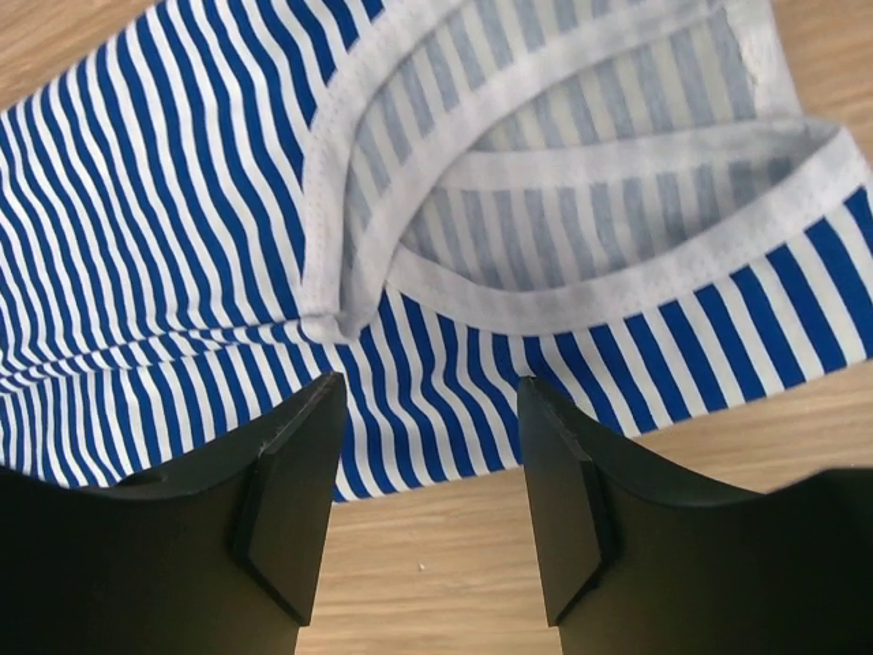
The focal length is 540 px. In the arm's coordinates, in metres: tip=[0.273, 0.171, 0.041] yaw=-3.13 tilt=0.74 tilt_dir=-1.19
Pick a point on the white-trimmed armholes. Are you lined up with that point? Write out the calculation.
White-trimmed armholes: at (546, 178)
Where the gripper would land, going straight down: (458, 365)
Offset right in the picture: about 0.026 m
Offset up in the picture: about 0.060 m
Picture right, in the arm's axes = (cos(yaw), sin(yaw)) = (cos(-3.13), sin(-3.13)) = (-1.000, -0.012)
Picture up, in the arm's axes = (-sin(yaw), cos(yaw)) = (0.012, -1.000)
Move = offset right * picture right + offset up * picture up = 0.026 * (-1.000, -0.012) + 0.060 * (0.012, -1.000) = (-0.025, -0.060) m
Goal = tip + move = (0.273, 0.171) + (-0.025, -0.060) = (0.248, 0.111) m
Distance to move = sqrt((-0.025)^2 + (-0.060)^2) = 0.065 m
Lined up (within 0.02 m)? 0.065 >= 0.02, so no
